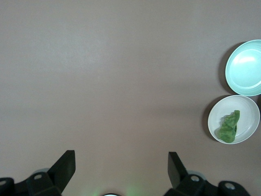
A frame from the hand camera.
Check: the beige plate seen at 249,107 nearer than 30 in to camera? Answer: Yes
How much is the distance from the beige plate seen at 249,107 to the lettuce seen at 229,127 (inches)? Reply in plain English. Answer: Straight-line distance, the beige plate seen at 249,107 to the lettuce seen at 229,127: 4.3 in.
Say the depth of the lettuce seen at 229,127. Answer in inches. Use a full sentence. Answer: The lettuce seen at 229,127 sits 23.6 in from the camera.
